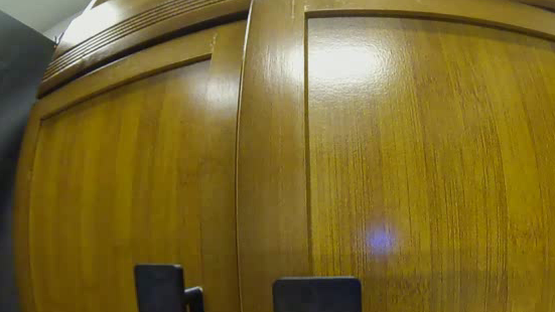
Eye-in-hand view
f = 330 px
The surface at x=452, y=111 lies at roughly 16 cm from the camera.
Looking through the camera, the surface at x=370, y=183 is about 16 cm away.
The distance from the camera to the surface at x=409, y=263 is 14 cm.
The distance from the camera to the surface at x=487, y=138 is 15 cm.
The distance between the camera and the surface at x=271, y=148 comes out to 18 cm.
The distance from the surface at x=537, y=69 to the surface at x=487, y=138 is 7 cm.
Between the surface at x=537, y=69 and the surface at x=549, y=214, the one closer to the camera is the surface at x=549, y=214.
